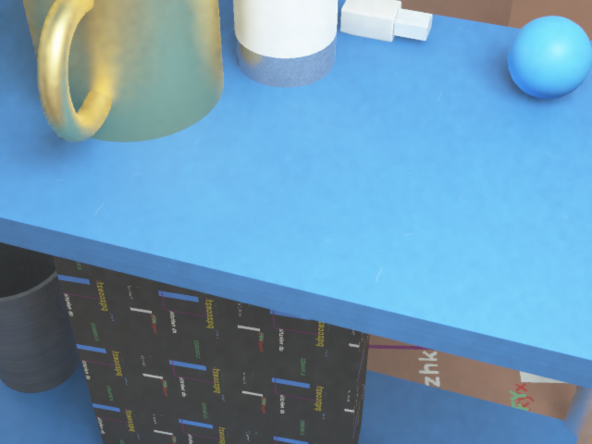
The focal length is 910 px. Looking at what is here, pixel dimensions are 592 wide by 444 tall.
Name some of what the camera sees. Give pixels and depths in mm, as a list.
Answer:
- mug (126, 66): 337 mm
- plug (383, 20): 404 mm
- cup (33, 323): 560 mm
- ball (549, 57): 358 mm

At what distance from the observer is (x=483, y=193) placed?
341 mm

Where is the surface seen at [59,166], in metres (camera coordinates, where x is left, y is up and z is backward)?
(0.091, 0.022, -0.352)

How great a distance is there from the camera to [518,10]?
0.99m

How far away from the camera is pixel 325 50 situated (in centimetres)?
38.4

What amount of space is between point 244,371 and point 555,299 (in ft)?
0.70

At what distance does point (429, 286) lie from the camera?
0.31 metres

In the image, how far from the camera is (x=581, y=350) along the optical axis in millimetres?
289

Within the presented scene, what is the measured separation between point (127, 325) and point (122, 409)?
0.267ft

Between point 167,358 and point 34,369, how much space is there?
0.16m

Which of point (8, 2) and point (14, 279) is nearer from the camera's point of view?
point (8, 2)

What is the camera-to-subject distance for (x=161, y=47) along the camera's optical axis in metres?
0.34

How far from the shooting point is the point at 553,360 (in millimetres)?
292

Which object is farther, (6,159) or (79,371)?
(79,371)

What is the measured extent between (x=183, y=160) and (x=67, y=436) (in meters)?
0.31

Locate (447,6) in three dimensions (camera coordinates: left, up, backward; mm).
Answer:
(-124, 177, -751)

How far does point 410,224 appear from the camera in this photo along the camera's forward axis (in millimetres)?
329

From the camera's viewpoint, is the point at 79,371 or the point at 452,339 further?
the point at 79,371
